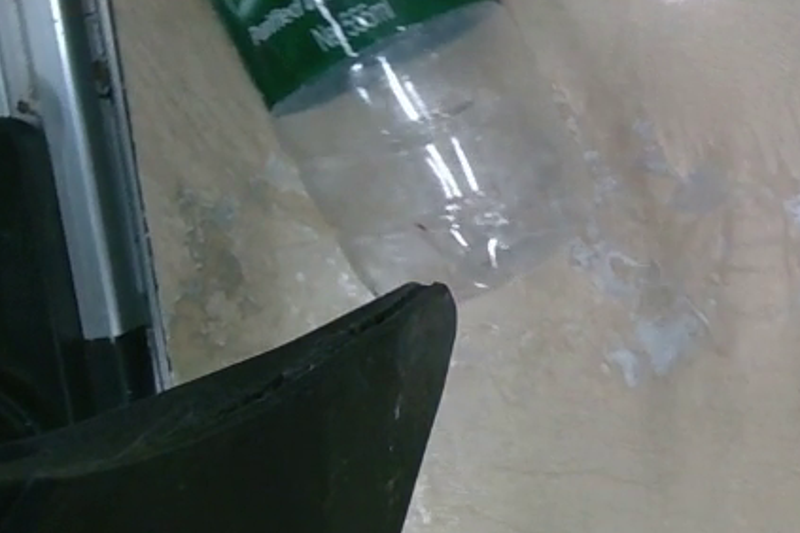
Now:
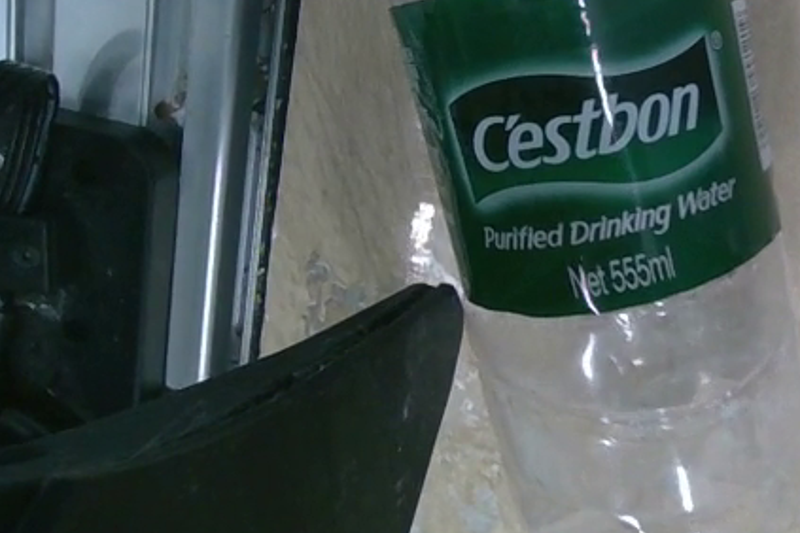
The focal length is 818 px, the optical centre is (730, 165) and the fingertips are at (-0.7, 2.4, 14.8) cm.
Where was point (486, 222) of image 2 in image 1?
[248, 22]
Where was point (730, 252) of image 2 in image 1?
[442, 1]
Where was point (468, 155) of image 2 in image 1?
out of view
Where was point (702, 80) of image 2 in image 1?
out of view
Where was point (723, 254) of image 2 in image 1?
[434, 1]
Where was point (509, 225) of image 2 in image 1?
[263, 15]
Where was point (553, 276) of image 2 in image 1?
[304, 41]
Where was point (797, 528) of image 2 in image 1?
[647, 301]
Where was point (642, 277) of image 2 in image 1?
[368, 21]
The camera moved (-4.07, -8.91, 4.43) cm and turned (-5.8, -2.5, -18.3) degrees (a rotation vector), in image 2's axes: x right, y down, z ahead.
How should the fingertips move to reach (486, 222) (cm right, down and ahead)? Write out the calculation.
Same point in image 1: (248, 22)
Lens distortion: small
Corrected for the turn = (248, 22) rotated by (5.8, 2.5, 18.3) degrees = (362, -201)
Disparity in y = -201 - 222 = -423 px
Pixels from centre = -201 - 165 = -366 px
Depth = (focal length * move down - pixels from centre * move ahead) / disparity = (818 * (-8.91) - (-366) * 4.43) / (-423) = (-7288.38 - (-1621.38)) / (-423) = -5667 / (-423) = 13.4 cm
Right of the camera = (x - centre x) * depth / focal length = (486 - 730) * 13.4 / 818 = -4.0 cm
Down from the camera = (y - centre y) * depth / focal length = (222 - 165) * 13.4 / 818 = 0.9 cm
From the fingertips = (right, down, depth) - fingertips = (-4.0, 0.9, 13.4) - (-0.7, 2.4, 14.8) = (-3.3, -1.5, -1.4) cm
Between the fingers? no
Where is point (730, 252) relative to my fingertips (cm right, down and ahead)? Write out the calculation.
Same point in image 1: (442, 1)
Lens distortion: small
Corrected for the turn = (442, 1) rotated by (5.8, 2.5, 18.3) degrees = (553, -162)
Disparity in y = -162 - 252 = -414 px
Pixels from centre = -162 - 165 = -327 px
Depth = (focal length * move down - pixels from centre * move ahead) / disparity = (818 * (-8.91) - (-327) * 4.43) / (-414) = (-7288.38 - (-1448.61)) / (-414) = -5839.77 / (-414) = 14.1 cm
Right of the camera = (x - centre x) * depth / focal length = (730 - 730) * 14.1 / 818 = 0.0 cm
Down from the camera = (y - centre y) * depth / focal length = (252 - 165) * 14.1 / 818 = 1.5 cm
From the fingertips = (right, down, depth) - fingertips = (0.0, 1.5, 14.1) - (-0.7, 2.4, 14.8) = (0.7, -0.9, -0.7) cm
Between the fingers? maybe
